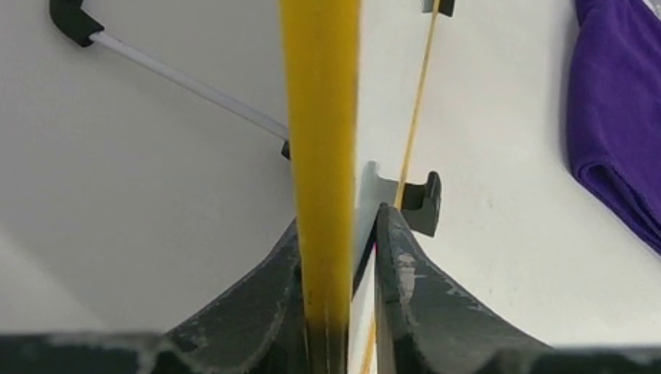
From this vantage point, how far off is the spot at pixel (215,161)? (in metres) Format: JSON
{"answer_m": 0.239}

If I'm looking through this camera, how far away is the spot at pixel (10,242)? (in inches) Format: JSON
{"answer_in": 7.3}

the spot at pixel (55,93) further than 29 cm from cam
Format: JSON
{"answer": false}

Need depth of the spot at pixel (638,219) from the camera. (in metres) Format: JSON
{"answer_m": 0.418}

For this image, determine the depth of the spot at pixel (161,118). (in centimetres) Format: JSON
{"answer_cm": 23.2}

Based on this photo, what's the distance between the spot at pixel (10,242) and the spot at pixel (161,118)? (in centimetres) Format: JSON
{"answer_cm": 7.0}

